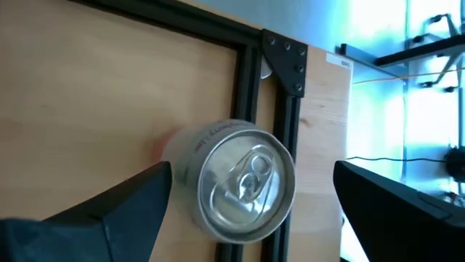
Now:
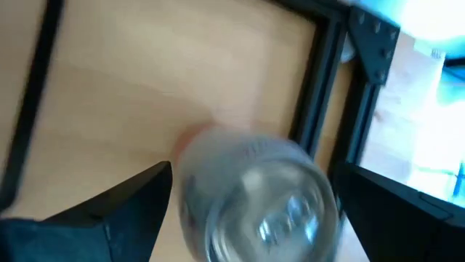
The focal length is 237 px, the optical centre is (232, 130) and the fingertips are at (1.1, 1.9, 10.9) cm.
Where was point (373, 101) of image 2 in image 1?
[296, 111]
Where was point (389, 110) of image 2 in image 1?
[315, 115]
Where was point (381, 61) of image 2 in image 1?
[295, 75]
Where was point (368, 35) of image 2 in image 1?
[281, 54]
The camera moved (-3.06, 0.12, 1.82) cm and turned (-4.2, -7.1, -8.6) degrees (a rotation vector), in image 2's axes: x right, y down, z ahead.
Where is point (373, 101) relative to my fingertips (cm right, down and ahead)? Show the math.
Match in image 1: (296, 111)
Lens distortion: small
Without the rotation = (296, 111) rotated by (4.2, 7.1, 8.6) degrees = (333, 105)
Parallax in x = 333 - 373 = -40 px
Pixels from centre = 333 - 232 = 101 px
Depth = (focal length * move right - pixels from centre * move ahead) / parallax = (237 * (-3.06) - 101 * 1.82) / (-40) = (-725.22 - 183.82) / (-40) = -909.04 / (-40) = 22.7 cm
Right of the camera = (x - centre x) * depth / focal length = (373 - 232) * 22.7 / 237 = 13.5 cm
Down from the camera = (y - centre y) * depth / focal length = (101 - 130) * 22.7 / 237 = -2.8 cm
Offset = (right, down, depth) - fingertips = (13.5, -2.8, 22.7) - (1.1, 1.9, 10.9) = (12.4, -4.7, 11.8) cm
Between the fingers? no
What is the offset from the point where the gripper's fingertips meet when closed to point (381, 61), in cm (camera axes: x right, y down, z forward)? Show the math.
Match in image 1: (295, 75)
Lens distortion: small
Without the rotation = (295, 75) rotated by (4.2, 7.1, 8.6) degrees = (339, 67)
Parallax in x = 339 - 381 = -42 px
Pixels from centre = 339 - 232 = 107 px
Depth = (focal length * move right - pixels from centre * move ahead) / parallax = (237 * (-3.06) - 107 * 1.82) / (-42) = (-725.22 - 194.74) / (-42) = -919.96 / (-42) = 21.9 cm
Right of the camera ~ 13.9 cm
Down from the camera ~ -6.5 cm
Offset = (right, down, depth) - fingertips = (13.9, -6.5, 21.9) - (1.1, 1.9, 10.9) = (12.8, -8.4, 11.0) cm
Between the fingers? no
